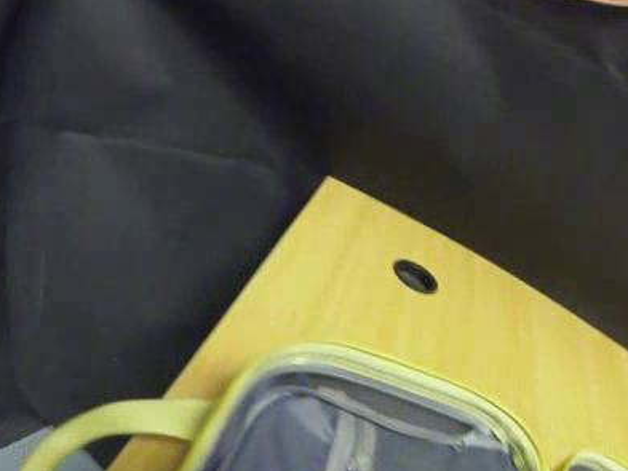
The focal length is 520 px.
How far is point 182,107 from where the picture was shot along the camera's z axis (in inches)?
24.32

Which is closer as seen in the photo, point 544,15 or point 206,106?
point 544,15

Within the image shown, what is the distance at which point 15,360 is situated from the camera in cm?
78.1

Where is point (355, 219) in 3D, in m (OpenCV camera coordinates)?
(0.049, -0.022, 0.595)

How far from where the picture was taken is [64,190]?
667 millimetres

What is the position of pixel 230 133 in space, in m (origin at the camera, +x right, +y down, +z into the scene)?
(-0.099, -0.149, 0.635)

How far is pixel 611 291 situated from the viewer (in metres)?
0.630

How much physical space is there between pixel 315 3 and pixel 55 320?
0.665 m

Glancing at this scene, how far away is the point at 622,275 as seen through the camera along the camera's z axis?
0.609 m

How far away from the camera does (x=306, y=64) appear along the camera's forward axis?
55.5 centimetres

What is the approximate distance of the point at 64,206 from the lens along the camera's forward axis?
0.678 m

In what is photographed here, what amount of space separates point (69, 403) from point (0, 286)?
287 millimetres

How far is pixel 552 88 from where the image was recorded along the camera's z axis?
493mm

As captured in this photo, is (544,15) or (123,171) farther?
(123,171)

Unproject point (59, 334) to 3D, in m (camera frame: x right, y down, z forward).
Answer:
(-0.422, 0.180, 0.761)

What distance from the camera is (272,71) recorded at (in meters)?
0.571

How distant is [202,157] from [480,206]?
0.359 meters

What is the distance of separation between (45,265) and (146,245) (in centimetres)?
17.1

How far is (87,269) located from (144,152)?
0.232 metres

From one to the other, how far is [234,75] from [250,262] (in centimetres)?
30.2
